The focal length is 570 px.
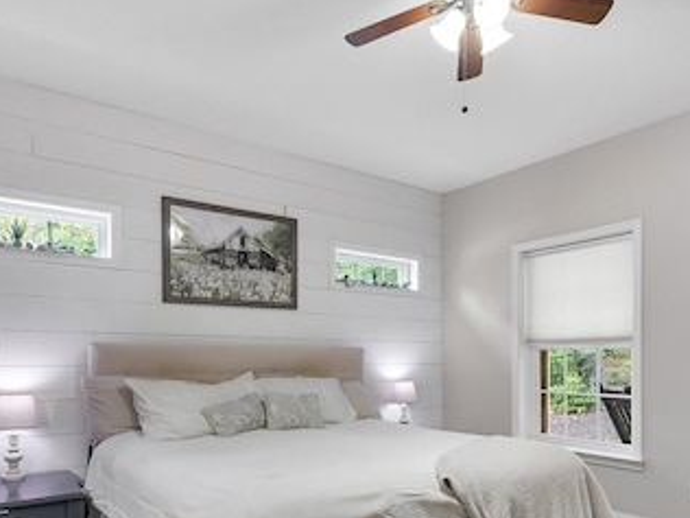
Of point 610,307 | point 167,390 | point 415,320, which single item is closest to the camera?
point 167,390

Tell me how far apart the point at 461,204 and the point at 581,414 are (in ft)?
6.96

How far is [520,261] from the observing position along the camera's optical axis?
4.59m

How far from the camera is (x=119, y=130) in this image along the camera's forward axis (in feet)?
12.6

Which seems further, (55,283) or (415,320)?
(415,320)

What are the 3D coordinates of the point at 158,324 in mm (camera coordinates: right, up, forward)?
(-1225, -456, 3800)

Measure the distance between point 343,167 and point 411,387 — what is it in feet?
6.26

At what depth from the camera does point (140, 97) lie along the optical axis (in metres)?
3.72

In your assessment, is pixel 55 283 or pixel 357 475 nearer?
pixel 357 475

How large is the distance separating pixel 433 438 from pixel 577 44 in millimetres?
2184

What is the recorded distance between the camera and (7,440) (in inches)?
123

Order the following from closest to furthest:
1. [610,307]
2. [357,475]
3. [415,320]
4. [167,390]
[357,475], [167,390], [610,307], [415,320]

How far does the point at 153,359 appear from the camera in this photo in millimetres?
3644

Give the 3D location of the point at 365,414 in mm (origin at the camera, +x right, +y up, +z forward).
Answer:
(157, -1153, 4044)

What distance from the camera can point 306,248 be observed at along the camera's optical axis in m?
4.53

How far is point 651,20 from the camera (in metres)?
2.72

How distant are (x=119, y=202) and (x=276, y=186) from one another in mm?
1155

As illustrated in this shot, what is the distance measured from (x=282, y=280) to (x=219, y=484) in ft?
7.90

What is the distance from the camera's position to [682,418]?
11.0 feet

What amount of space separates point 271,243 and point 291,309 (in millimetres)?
513

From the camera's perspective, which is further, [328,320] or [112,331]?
[328,320]

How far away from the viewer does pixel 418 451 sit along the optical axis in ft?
8.87

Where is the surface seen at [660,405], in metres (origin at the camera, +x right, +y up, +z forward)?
(2.05, -0.95, 3.47)
